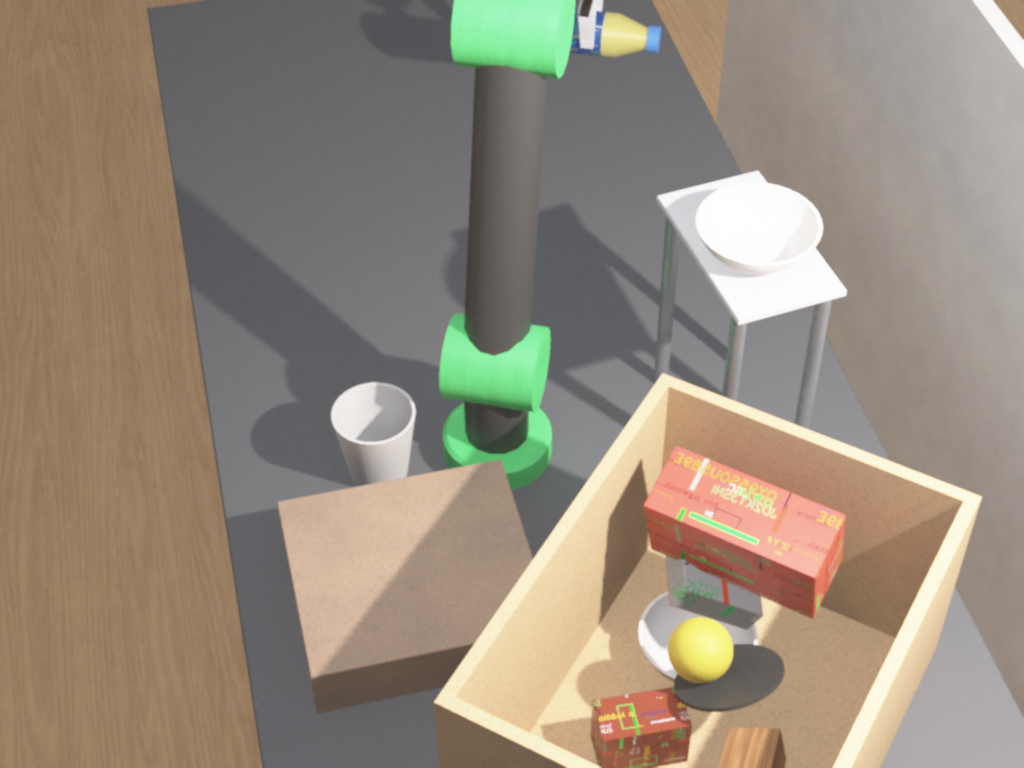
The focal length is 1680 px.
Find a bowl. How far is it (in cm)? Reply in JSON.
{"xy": [758, 227], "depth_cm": 161.4}
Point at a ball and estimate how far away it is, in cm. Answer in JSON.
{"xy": [700, 650], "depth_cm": 144.0}
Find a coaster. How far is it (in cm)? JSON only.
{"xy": [737, 681], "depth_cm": 145.9}
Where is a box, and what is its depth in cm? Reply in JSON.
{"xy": [640, 730], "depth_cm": 145.4}
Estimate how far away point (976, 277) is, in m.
1.878
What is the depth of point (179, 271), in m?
3.085
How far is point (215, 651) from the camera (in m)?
2.508
